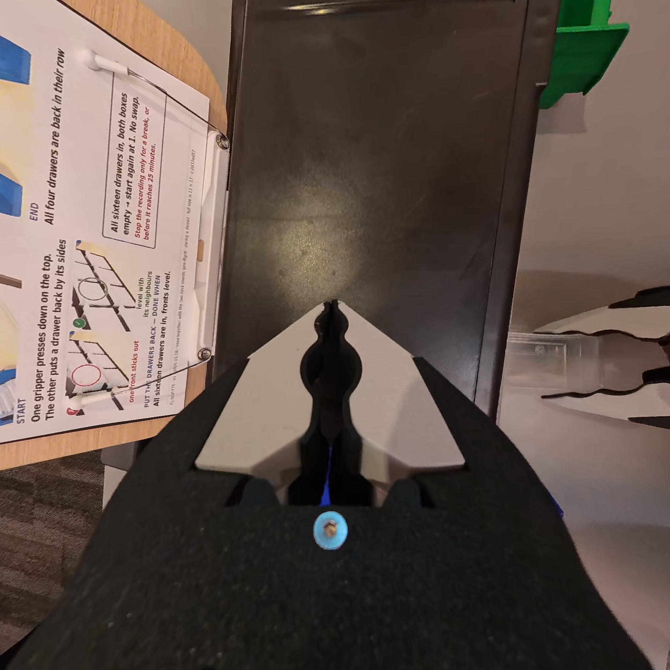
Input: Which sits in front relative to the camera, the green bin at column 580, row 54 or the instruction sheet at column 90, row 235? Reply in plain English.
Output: Going with the instruction sheet.
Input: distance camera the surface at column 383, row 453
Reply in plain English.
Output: Looks like 6.7 cm.
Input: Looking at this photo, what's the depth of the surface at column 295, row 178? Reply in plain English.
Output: It's roughly 15.5 cm from the lens.
